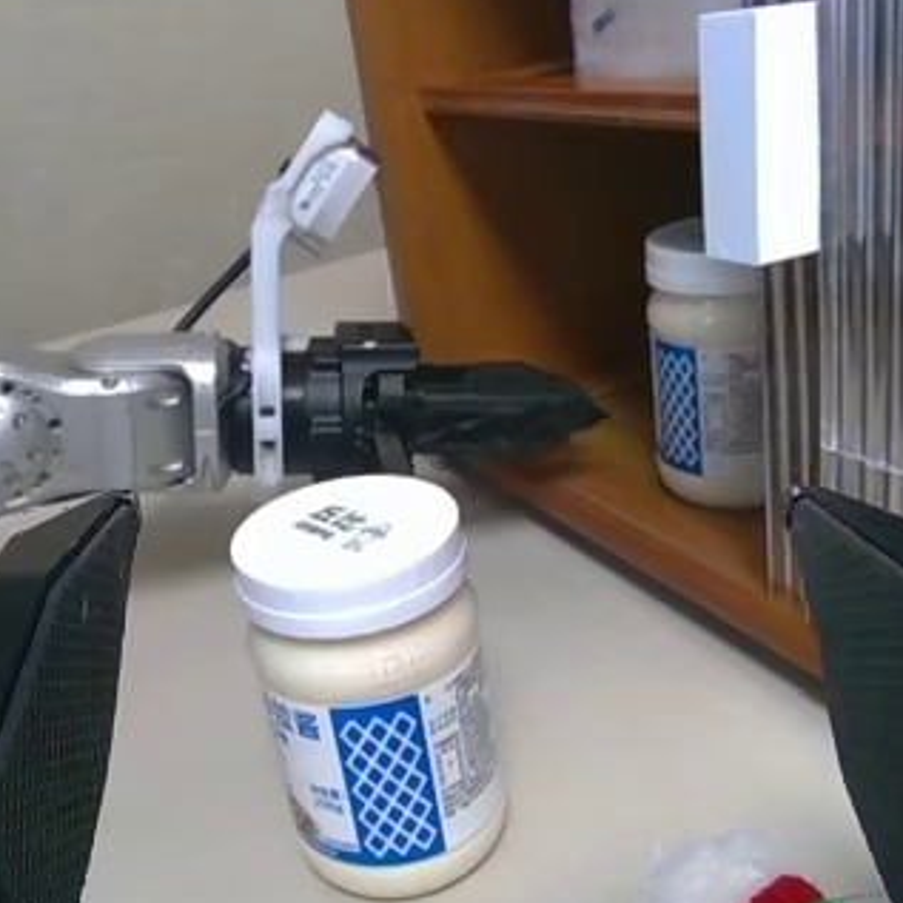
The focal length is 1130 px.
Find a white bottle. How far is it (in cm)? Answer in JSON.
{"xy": [351, 579], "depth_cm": 25.6}
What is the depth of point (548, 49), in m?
0.429
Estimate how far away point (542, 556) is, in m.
0.421
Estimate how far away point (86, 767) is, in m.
0.089
